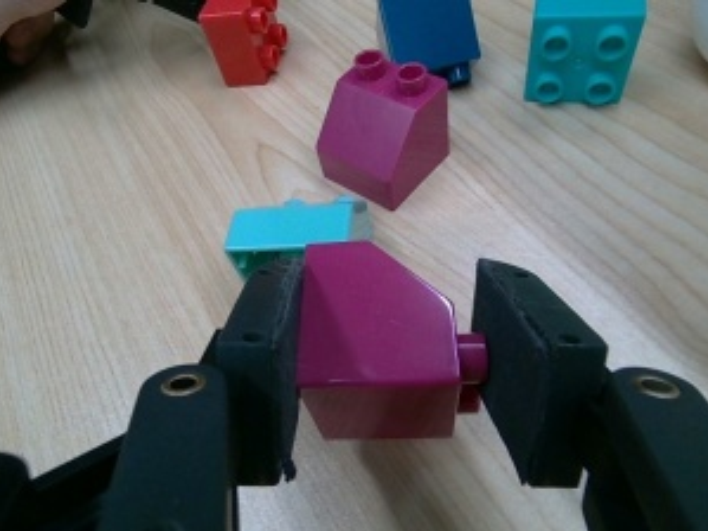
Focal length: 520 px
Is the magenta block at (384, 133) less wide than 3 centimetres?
no
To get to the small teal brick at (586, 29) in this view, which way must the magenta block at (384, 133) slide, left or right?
right
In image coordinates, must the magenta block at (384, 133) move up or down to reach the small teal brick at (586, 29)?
up
